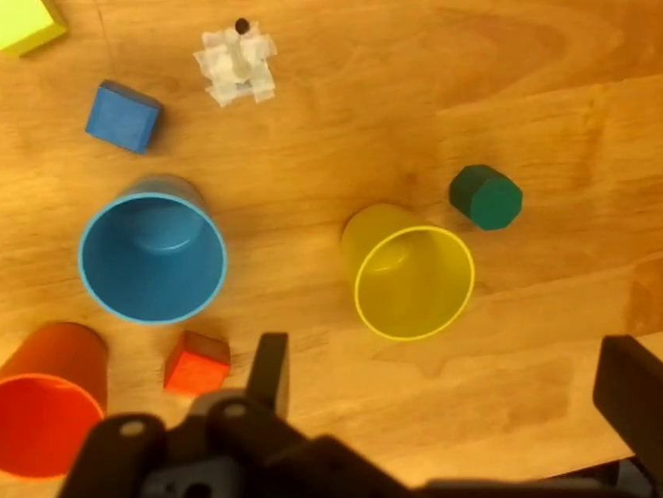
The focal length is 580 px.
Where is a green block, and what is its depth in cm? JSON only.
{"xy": [485, 195], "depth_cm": 39.2}
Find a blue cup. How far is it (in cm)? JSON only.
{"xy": [154, 260], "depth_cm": 38.8}
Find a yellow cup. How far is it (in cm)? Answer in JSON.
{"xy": [409, 260], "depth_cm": 43.4}
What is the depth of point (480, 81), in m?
0.398
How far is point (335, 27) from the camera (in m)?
0.364
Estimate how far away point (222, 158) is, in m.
0.384
